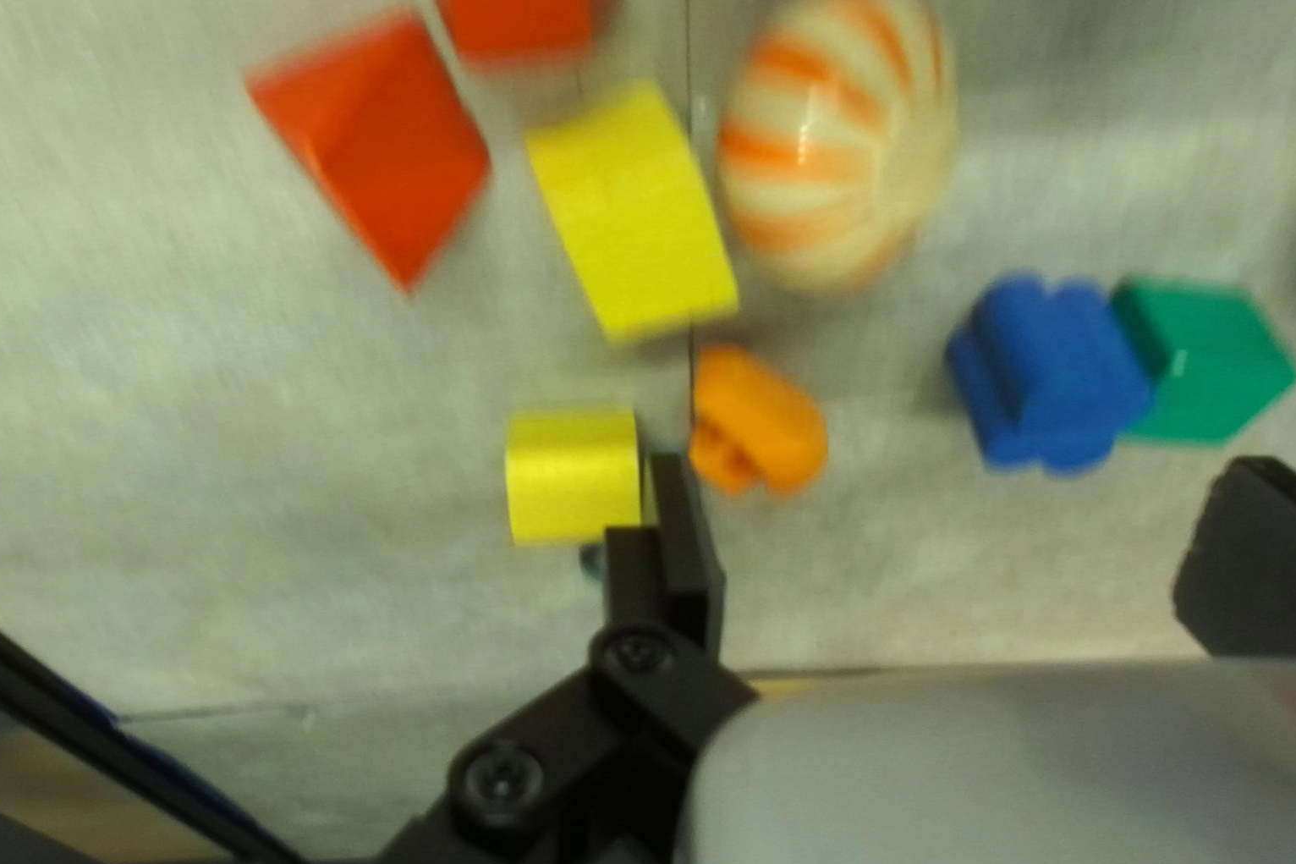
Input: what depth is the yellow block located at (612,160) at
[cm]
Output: 18.9 cm
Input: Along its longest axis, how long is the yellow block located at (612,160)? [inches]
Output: 2.1 in
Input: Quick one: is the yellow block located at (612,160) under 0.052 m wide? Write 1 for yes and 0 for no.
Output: 1
